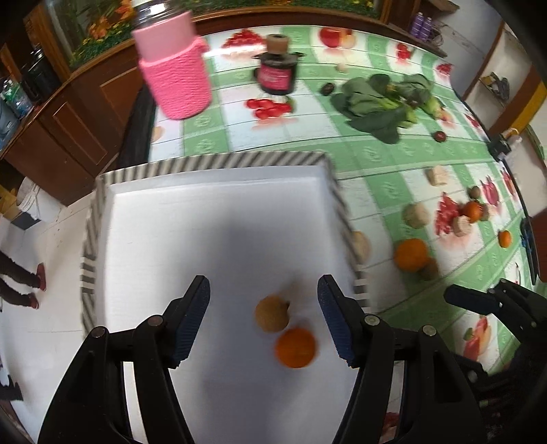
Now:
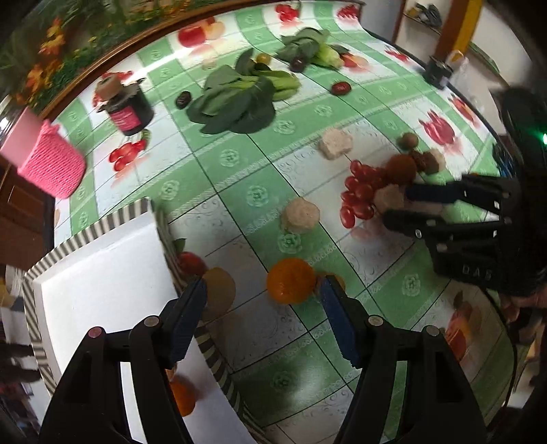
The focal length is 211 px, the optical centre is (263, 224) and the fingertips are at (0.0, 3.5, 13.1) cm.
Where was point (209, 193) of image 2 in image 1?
[357, 173]
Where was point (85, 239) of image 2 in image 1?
[236, 162]
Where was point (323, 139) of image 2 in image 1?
[434, 170]
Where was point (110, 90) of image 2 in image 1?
[281, 47]
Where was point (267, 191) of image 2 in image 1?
[397, 190]
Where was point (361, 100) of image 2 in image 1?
[449, 150]
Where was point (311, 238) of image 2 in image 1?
[418, 233]
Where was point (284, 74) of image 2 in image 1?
[409, 109]
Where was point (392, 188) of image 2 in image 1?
[464, 220]
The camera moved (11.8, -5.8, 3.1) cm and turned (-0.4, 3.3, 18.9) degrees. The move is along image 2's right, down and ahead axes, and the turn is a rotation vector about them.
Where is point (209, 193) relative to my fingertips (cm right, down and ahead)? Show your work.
In image 1: (357, 173)
Lens distortion: too large to triangulate
Estimated depth ~ 18.7 cm
Right of the camera ~ -5.0 cm
Down from the camera ~ -2.8 cm
From the fingertips = (right, down, depth) - fingertips = (-5.0, -2.8, 18.7) - (0.0, 3.5, 13.1) = (-5.0, -6.3, 5.6) cm
If I closed now, would that point be between the fingertips? no
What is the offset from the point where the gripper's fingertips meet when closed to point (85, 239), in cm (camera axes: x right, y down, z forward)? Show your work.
In image 1: (236, 162)
Lens distortion: too large to triangulate
Estimated depth ~ 14.5 cm
Right of the camera ~ -16.6 cm
Down from the camera ~ 1.5 cm
From the fingertips = (right, down, depth) - fingertips = (-16.6, 1.5, 14.5) - (0.0, 3.5, 13.1) = (-16.6, -2.0, 1.4) cm
If I closed now, would that point be between the fingertips? no
